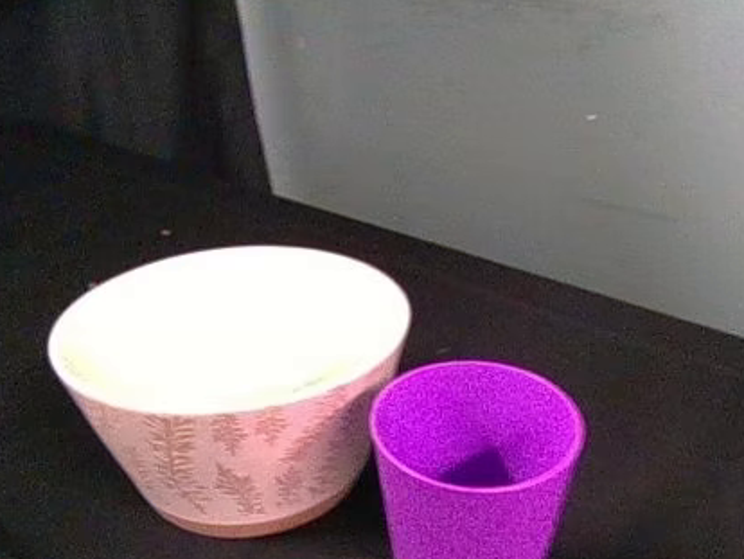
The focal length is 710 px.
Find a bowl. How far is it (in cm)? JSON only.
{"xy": [227, 371], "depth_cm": 33.8}
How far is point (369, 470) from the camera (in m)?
0.311
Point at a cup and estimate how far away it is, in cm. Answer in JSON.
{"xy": [478, 443], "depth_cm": 25.7}
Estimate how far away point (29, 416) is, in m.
0.338
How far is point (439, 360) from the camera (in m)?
0.399
